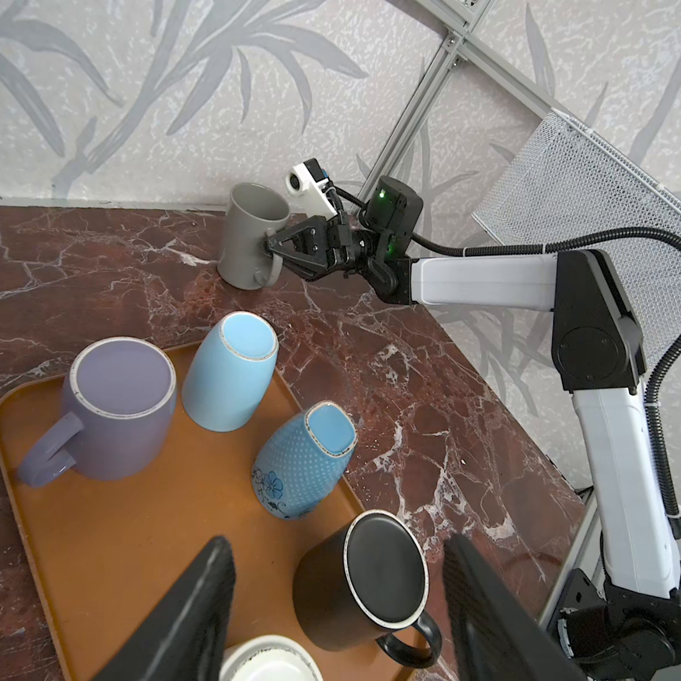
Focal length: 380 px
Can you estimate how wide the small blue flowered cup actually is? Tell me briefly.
2.8 in

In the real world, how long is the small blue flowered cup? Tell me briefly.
Best guess, 4.6 in.

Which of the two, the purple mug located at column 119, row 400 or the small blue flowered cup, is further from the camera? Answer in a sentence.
The small blue flowered cup is farther.

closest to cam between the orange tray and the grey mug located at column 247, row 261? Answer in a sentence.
The orange tray is closest.

